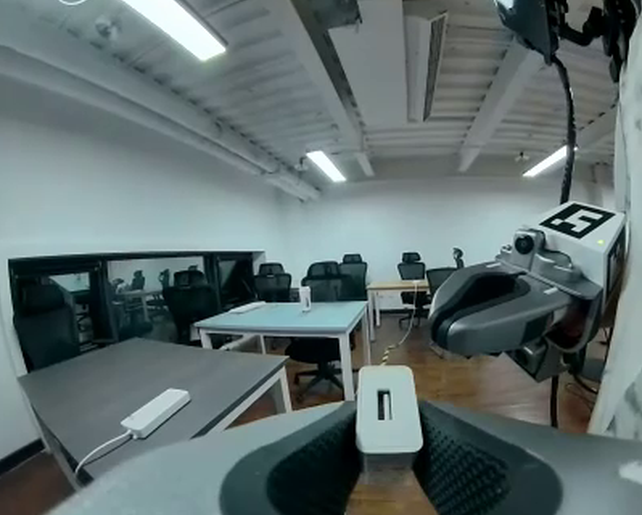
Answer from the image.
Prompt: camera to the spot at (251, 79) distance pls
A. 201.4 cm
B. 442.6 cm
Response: A. 201.4 cm

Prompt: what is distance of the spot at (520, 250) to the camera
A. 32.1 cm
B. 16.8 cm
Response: B. 16.8 cm

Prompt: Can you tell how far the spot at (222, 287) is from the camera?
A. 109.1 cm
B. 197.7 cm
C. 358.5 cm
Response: C. 358.5 cm

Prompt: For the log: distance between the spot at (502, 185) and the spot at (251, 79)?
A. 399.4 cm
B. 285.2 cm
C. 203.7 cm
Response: A. 399.4 cm

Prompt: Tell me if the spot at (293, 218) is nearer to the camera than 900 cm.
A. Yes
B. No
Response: A. Yes

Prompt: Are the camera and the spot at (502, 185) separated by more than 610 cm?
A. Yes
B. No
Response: B. No

